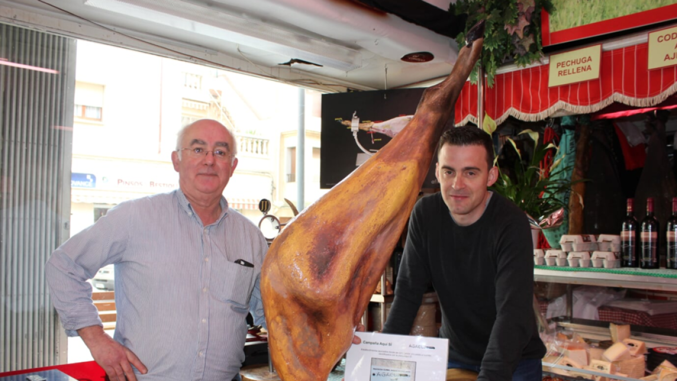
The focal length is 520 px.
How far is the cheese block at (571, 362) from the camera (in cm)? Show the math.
Edges: (558, 359), (585, 364)
Actual size ≈ 15.7 cm
Size in pixels = sqrt((585 - 558)^2 + (364 - 359)^2) = 27 px
Depth = focal length * actual size / size in pixels = 520 * 15.7 / 27 = 302.4 cm
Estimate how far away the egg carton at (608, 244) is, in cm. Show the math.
Edges: (597, 241), (620, 241)
Actual size ≈ 14.0 cm
Size in pixels = 620 - 597 = 23 px
Depth = focal length * actual size / size in pixels = 520 * 14.0 / 23 = 316.5 cm
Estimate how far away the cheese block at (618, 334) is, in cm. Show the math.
Edges: (610, 332), (630, 332)
Actual size ≈ 11.4 cm
Size in pixels = 630 - 610 = 20 px
Depth = focal length * actual size / size in pixels = 520 * 11.4 / 20 = 296.4 cm
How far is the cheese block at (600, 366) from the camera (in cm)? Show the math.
Edges: (590, 362), (613, 368)
Actual size ≈ 13.0 cm
Size in pixels = sqrt((613 - 590)^2 + (368 - 362)^2) = 24 px
Depth = focal length * actual size / size in pixels = 520 * 13.0 / 24 = 281.7 cm
